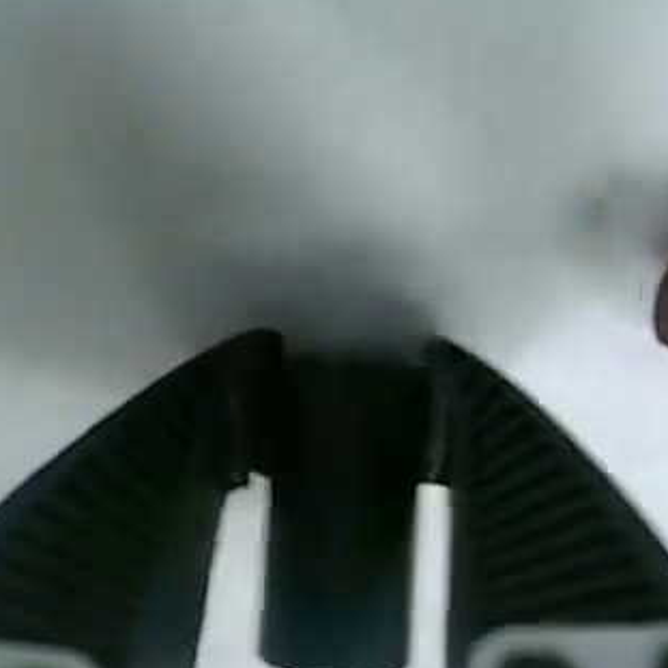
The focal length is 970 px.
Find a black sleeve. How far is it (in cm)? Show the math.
Pixel: (338, 542)
Edges: (272, 508), (413, 523)
Size in the image = sqrt((413 - 272)^2 + (523 - 508)^2) = 142 px
True size ≈ 1.9 cm
Depth = focal length * true size / size in the image = 970 * 1.9 / 142 = 13.0 cm
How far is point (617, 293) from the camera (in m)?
0.136
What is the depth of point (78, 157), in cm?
12.7
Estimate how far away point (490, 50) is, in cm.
12.1
